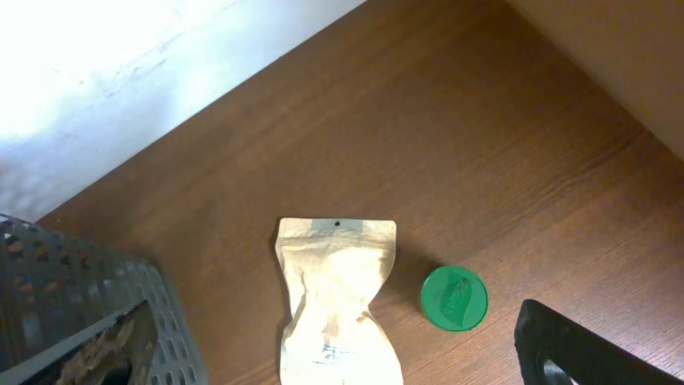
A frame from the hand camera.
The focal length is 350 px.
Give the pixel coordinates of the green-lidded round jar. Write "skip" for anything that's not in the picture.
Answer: (x=454, y=297)
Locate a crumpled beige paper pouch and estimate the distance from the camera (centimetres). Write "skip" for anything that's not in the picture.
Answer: (x=337, y=299), 40.8 cm
